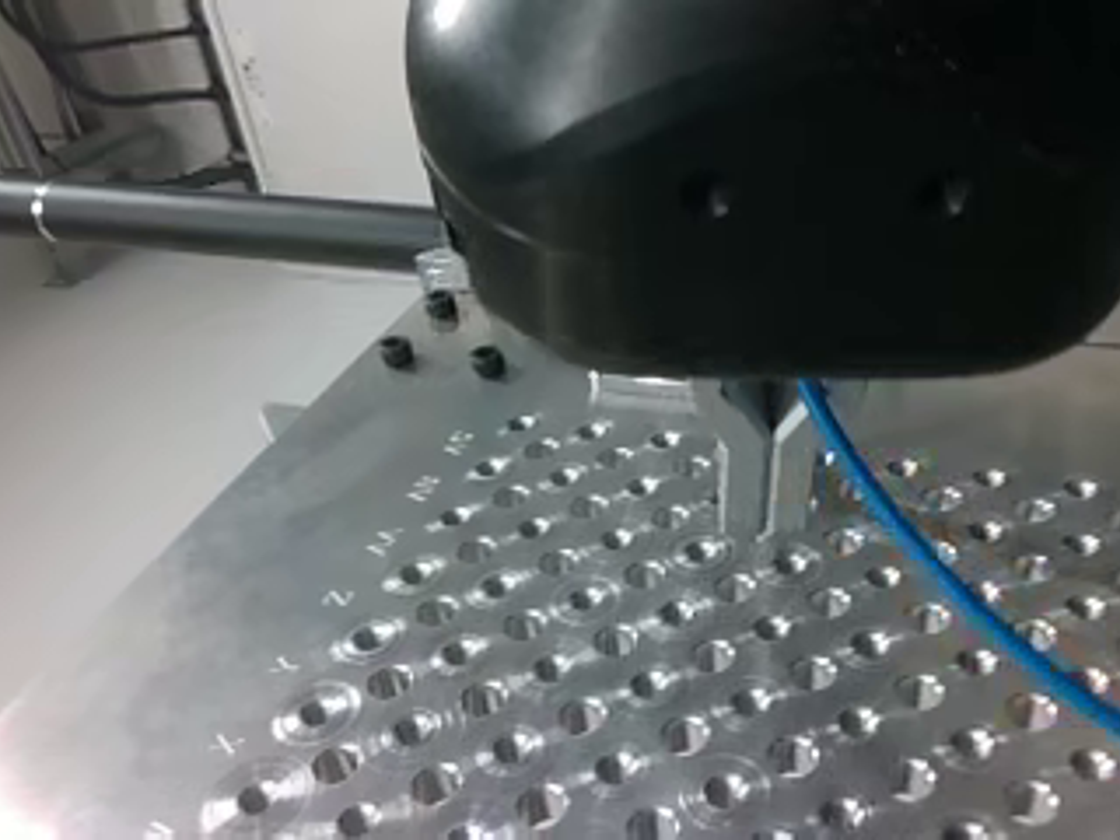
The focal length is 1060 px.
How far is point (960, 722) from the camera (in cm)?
19.7
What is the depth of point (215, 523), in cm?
25.9
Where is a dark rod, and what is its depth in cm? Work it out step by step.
Pixel: (355, 236)
Edges: (184, 250), (188, 191)
Span in pixels = √((188 − 184)² + (250 − 191)²) = 59 px
Physical span ≈ 2.7 cm
Depth = focal length × physical span / span in pixels = 1060 × 2.7 / 59 = 48.5 cm
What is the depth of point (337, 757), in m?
0.199
